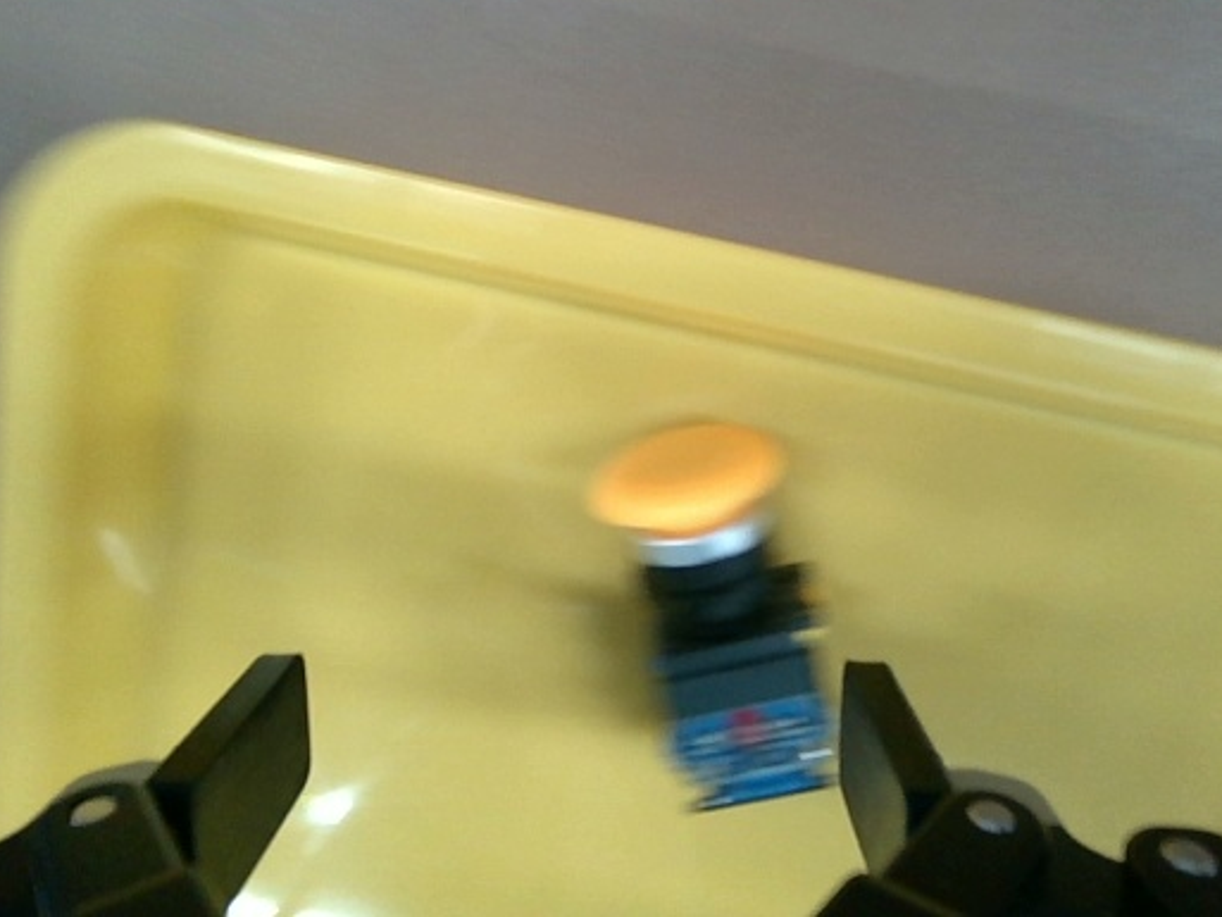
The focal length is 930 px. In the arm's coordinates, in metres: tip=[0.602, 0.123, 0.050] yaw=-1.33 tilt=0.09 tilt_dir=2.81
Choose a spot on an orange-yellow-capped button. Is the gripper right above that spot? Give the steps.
Orange-yellow-capped button: pixel (682, 482)
Going straight down, the gripper lands at: (607, 561)
Error right in the picture ≈ 0.017 m
Error up in the picture ≈ 0.024 m
Picture right, in the arm's axes = (cos(yaw), sin(yaw)) = (cos(-1.33), sin(-1.33)) = (0.238, -0.971)
Picture up, in the arm's axes = (-sin(yaw), cos(yaw)) = (0.971, 0.238)
Move = error right * picture right + error up * picture up = 0.017 * (0.238, -0.971) + 0.024 * (0.971, 0.238) = (0.027, -0.011) m
Target = tip + move = (0.602, 0.123) + (0.027, -0.011) = (0.629, 0.112) m
Distance to move = sqrt(0.027^2 + (-0.011)^2) = 0.029 m
Lined up (within 0.02 m)? 0.029 >= 0.02, so no
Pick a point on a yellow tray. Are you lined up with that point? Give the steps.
Yellow tray: pixel (308, 398)
Going straight down, the gripper lands at: (607, 561)
Error right in the picture ≈ -0.068 m
Error up in the picture ≈ 0.038 m
Picture right, in the arm's axes = (cos(yaw), sin(yaw)) = (cos(-1.33), sin(-1.33)) = (0.238, -0.971)
Picture up, in the arm's axes = (-sin(yaw), cos(yaw)) = (0.971, 0.238)
Move = error right * picture right + error up * picture up = -0.068 * (0.238, -0.971) + 0.038 * (0.971, 0.238) = (0.021, 0.075) m
Target = tip + move = (0.602, 0.123) + (0.021, 0.075) = (0.623, 0.198) m
Distance to move = sqrt(0.021^2 + 0.075^2) = 0.078 m
Lined up (within 0.02 m)? 0.078 >= 0.02, so no
